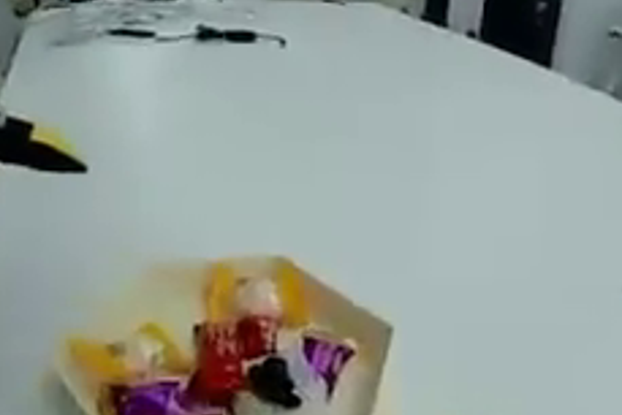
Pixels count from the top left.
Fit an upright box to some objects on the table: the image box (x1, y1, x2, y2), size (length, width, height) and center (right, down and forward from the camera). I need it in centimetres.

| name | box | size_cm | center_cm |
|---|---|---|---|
| red candy bar | [190, 323, 244, 407] | [6.6, 2.9, 3.6] | [-5.9, 10.5, 35.4] |

